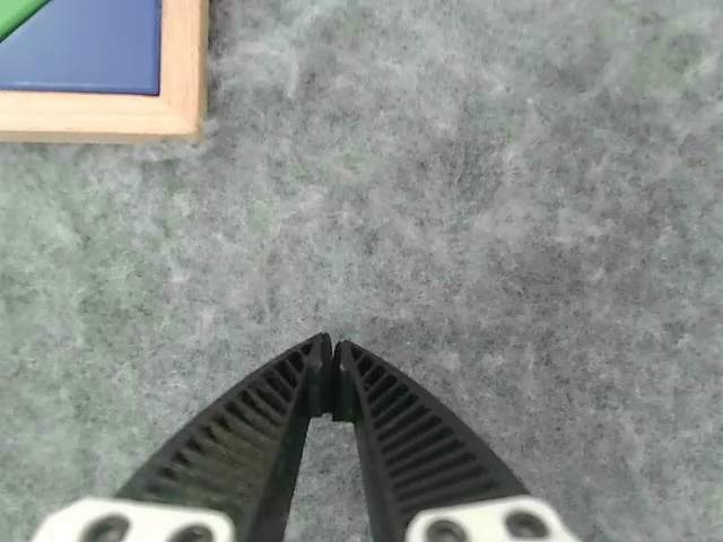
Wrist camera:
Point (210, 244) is 0.0 cm above the table.
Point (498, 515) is 6.3 cm above the table.
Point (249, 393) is 3.0 cm above the table.
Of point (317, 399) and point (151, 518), point (317, 399) is lower.
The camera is 13.6 cm above the table.
